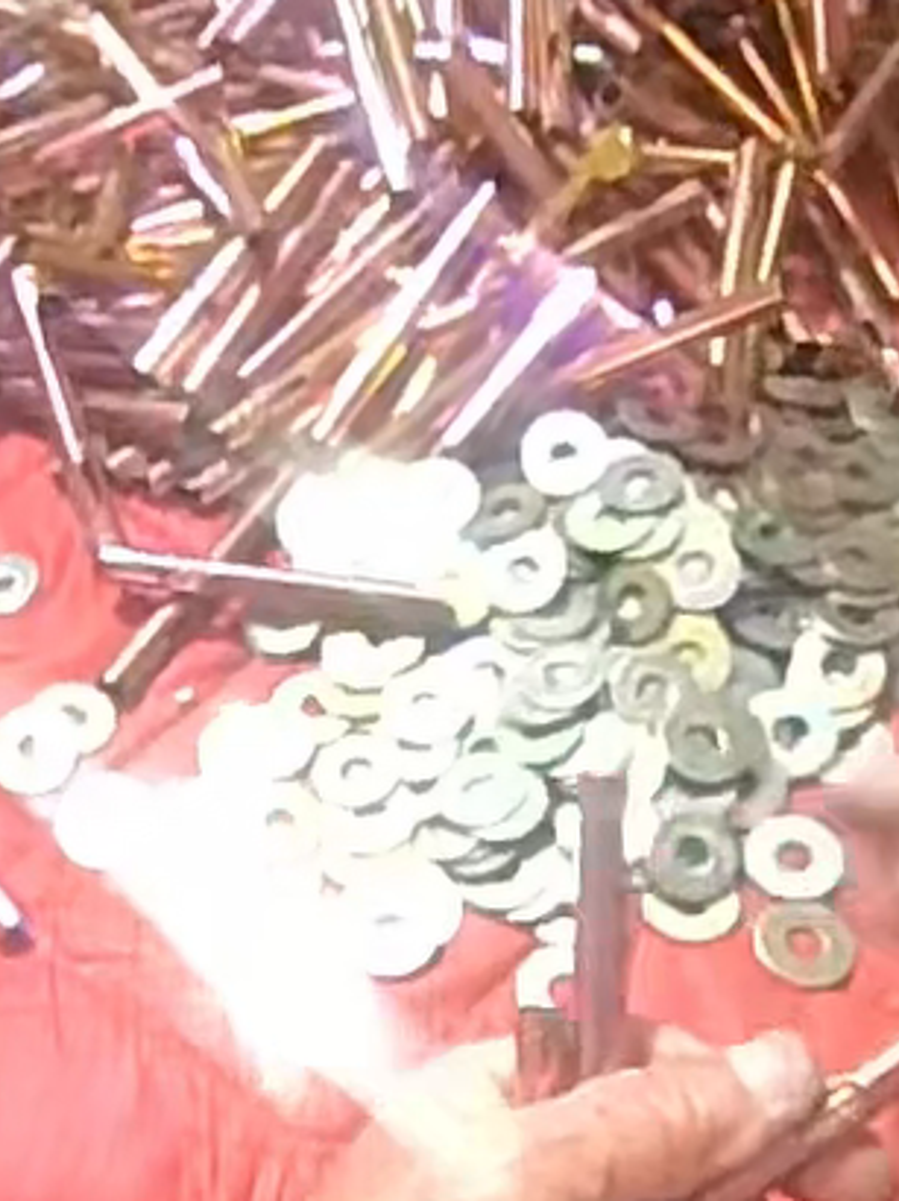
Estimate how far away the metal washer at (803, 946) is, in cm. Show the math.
Edge pixels: (751, 945), (857, 945)
True size: about 2.4 cm
Size in pixels = 857 - 751 = 106 px
Focal length: about 1840 px
Distance = focal length * true size / size in pixels = 1840 * 2.4 / 106 = 41.7 cm
